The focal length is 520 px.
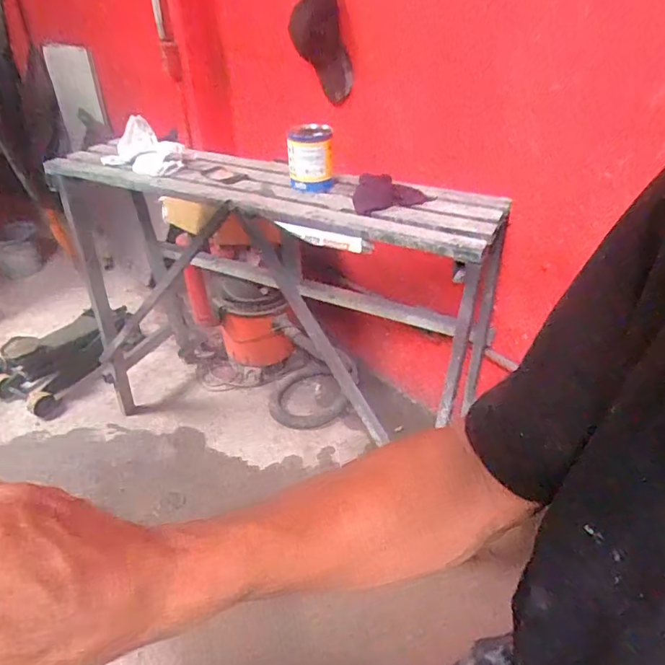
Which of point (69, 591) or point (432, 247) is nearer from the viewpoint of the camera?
point (69, 591)

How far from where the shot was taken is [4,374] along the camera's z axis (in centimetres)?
184.2

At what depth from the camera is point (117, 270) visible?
2597 millimetres

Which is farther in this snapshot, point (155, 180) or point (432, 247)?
point (155, 180)

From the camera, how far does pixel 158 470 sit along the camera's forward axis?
1709mm

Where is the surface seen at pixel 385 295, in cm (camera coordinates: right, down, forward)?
(16.3, -11.4, 158.9)

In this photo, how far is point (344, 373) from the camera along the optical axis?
1.212 meters

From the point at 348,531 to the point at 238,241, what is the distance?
156.9 centimetres

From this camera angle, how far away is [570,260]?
3.969ft

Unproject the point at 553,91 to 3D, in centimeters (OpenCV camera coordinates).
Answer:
(48.7, -53.1, 113.5)

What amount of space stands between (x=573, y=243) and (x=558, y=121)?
0.280 meters

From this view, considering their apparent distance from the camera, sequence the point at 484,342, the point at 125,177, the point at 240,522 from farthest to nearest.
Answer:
the point at 484,342 > the point at 125,177 > the point at 240,522

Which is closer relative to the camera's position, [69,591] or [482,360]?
[69,591]

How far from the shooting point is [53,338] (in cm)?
185.8

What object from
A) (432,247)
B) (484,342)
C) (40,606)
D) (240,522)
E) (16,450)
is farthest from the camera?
(16,450)

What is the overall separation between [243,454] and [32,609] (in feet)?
5.218

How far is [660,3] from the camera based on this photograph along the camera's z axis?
1002mm

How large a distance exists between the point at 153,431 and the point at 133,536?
167.6 centimetres

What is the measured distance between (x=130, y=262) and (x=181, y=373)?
83.2cm

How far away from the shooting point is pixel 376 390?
192.1 centimetres

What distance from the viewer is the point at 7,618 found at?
0.205m

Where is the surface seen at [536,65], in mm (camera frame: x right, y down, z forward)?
(472, -619, 1194)

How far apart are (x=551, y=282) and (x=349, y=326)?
76.4cm
